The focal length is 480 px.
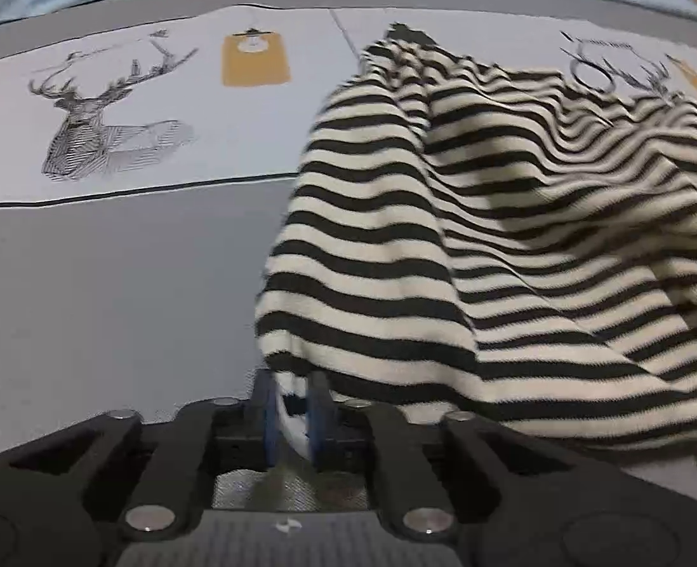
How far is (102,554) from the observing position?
0.048 meters

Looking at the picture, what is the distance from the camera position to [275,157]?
0.325 metres

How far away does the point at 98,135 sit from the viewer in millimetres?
335

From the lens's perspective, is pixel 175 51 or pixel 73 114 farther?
pixel 175 51

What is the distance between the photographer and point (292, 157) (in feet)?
1.071

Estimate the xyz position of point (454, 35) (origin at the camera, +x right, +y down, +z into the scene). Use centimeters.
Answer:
(13.0, -28.3, 48.5)

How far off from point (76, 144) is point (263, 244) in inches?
7.82

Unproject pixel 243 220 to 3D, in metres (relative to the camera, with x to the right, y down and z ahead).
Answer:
(-0.065, -0.039, 0.287)

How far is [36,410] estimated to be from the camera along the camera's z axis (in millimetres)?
197

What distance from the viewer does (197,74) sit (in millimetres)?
395

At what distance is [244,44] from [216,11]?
0.382 feet

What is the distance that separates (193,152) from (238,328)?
157mm

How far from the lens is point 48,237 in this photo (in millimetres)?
266

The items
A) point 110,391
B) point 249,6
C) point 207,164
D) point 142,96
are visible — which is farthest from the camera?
point 249,6

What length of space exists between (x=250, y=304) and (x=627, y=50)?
24.91 inches

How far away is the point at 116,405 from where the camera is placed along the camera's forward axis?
206 mm

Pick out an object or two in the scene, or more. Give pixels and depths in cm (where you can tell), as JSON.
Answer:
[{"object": "pale printed sheet", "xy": [103, 126], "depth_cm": 34.3}, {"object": "black-and-white striped garment", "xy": [528, 259]}]

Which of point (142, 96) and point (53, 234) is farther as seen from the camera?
point (142, 96)
